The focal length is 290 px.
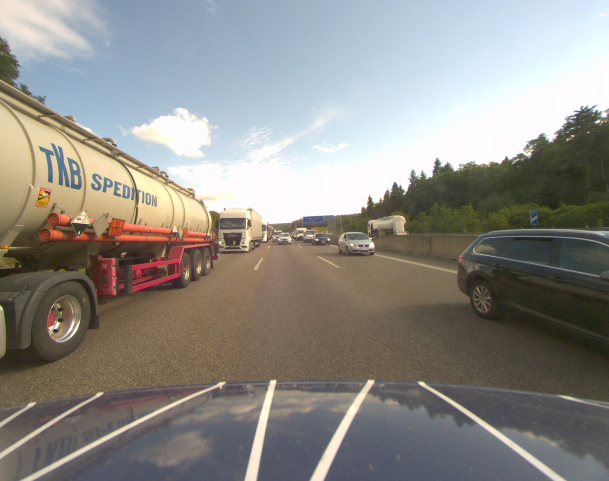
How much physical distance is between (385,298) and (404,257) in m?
10.8

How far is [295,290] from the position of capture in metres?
8.39

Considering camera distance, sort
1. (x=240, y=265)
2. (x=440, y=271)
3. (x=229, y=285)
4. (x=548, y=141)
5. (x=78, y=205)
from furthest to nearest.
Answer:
(x=548, y=141) > (x=240, y=265) > (x=440, y=271) > (x=229, y=285) > (x=78, y=205)

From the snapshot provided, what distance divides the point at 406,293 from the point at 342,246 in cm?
1159

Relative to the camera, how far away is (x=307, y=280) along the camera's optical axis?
996cm

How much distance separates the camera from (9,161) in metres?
2.90

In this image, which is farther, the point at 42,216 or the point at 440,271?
the point at 440,271

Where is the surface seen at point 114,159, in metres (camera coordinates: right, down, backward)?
(-4.17, -1.75, -5.85)

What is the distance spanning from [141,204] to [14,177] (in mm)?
3043

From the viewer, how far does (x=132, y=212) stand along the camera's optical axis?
5482 millimetres

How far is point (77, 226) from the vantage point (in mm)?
3696

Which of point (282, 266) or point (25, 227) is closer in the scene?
point (25, 227)

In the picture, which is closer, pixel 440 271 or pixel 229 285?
pixel 229 285

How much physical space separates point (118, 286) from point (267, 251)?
2039 centimetres

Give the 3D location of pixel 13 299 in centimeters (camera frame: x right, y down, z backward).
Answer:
(-340, 69, -302)

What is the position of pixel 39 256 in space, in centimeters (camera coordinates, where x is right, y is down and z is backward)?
(-353, 22, -348)

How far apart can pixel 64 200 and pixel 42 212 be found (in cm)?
41

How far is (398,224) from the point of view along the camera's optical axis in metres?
47.0

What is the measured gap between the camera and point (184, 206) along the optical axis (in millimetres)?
9122

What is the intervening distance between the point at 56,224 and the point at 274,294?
5258 mm

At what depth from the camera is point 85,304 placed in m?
3.90

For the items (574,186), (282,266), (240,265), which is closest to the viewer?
(282,266)

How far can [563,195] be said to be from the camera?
68.5 metres
